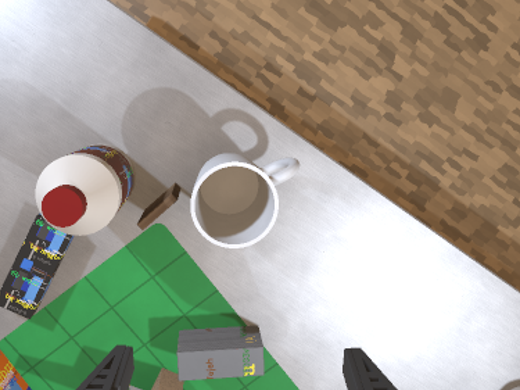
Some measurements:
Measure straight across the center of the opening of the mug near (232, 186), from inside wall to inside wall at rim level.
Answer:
6.8 centimetres.
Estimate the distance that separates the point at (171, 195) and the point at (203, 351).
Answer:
16.6 centimetres.
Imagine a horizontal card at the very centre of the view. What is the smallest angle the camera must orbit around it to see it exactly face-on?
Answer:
13°.
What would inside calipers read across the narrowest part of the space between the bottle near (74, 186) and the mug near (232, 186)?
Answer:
5.9 centimetres.
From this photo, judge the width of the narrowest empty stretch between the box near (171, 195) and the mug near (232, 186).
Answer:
1.4 centimetres.
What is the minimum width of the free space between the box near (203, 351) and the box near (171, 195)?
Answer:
13.3 centimetres.
